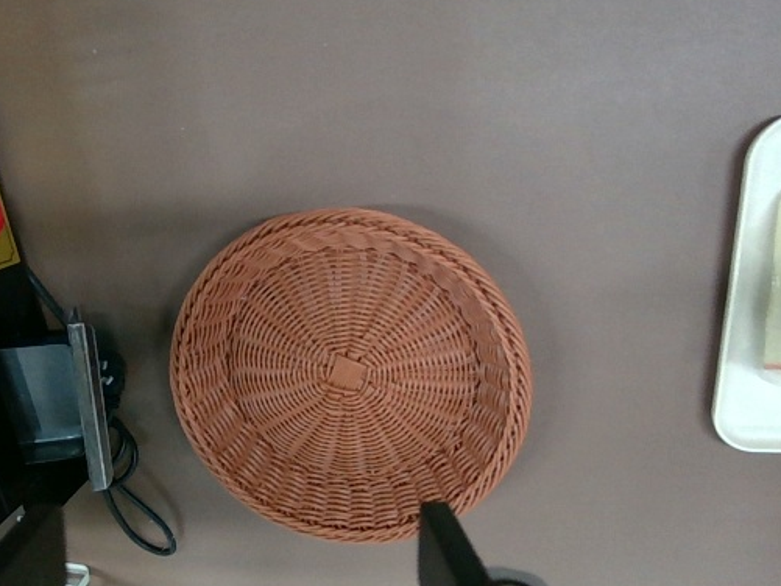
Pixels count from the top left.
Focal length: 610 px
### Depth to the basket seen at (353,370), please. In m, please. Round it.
~0.52 metres

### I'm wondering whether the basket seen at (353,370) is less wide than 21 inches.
yes

